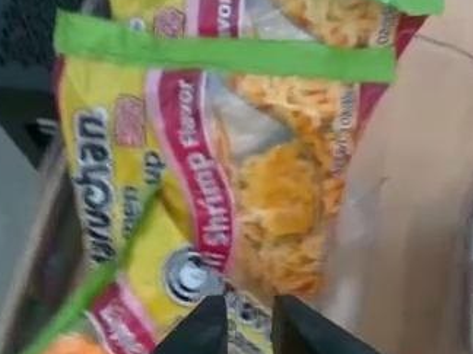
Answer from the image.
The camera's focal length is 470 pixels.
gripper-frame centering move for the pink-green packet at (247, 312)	right 0.2 cm; down 3.7 cm
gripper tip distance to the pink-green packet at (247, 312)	7.9 cm
